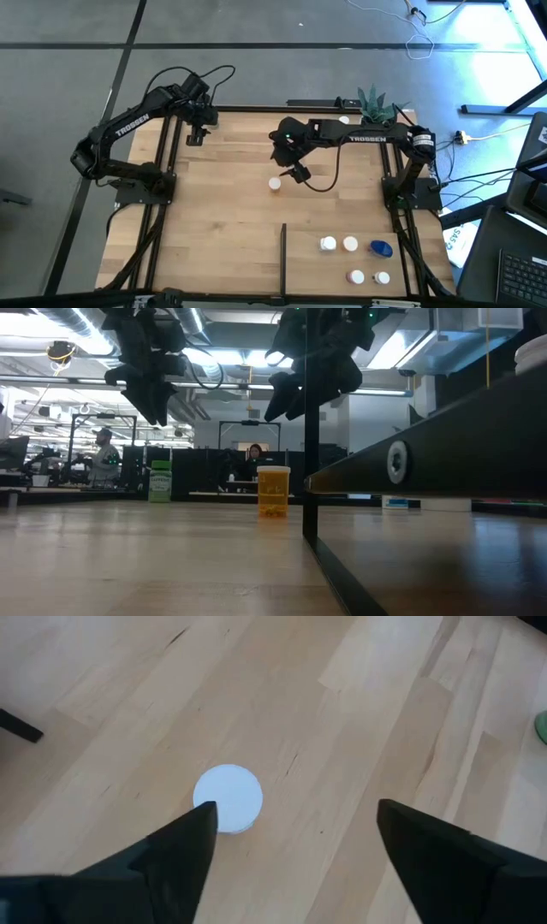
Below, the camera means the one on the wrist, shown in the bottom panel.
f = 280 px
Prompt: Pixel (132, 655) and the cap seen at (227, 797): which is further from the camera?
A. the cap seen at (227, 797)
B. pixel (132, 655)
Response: B

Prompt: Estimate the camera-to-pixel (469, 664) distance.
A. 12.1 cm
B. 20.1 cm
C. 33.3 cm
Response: C

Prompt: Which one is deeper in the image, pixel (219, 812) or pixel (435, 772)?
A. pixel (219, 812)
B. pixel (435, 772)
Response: B

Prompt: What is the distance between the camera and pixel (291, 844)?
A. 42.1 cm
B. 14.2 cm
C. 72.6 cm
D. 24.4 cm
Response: D

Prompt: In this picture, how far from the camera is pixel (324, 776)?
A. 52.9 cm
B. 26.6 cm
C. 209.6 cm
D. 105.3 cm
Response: B

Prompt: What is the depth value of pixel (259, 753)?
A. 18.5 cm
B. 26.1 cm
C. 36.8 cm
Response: B

